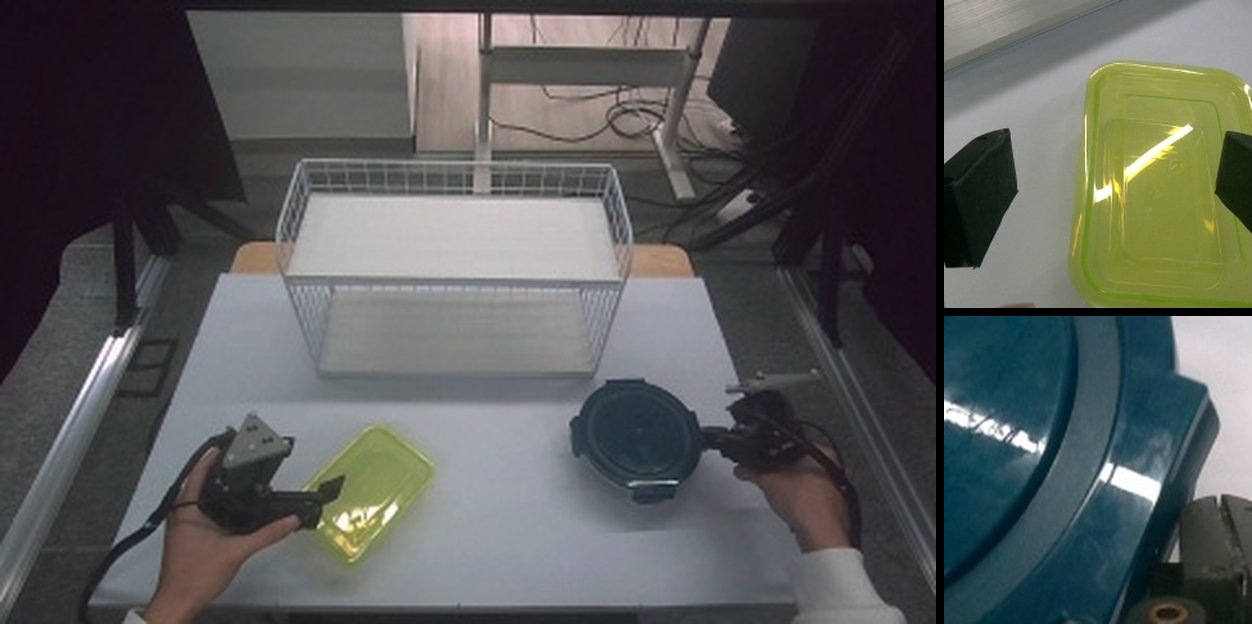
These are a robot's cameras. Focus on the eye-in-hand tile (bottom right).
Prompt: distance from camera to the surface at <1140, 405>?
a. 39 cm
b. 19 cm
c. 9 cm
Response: c. 9 cm

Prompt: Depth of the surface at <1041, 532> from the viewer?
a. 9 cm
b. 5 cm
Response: a. 9 cm

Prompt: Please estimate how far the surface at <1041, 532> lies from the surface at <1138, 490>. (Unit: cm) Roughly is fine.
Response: 2 cm

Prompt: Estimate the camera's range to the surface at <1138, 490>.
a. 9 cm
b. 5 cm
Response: a. 9 cm

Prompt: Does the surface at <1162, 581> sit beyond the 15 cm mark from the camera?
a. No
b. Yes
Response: a. No

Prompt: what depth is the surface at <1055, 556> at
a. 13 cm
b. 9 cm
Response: b. 9 cm

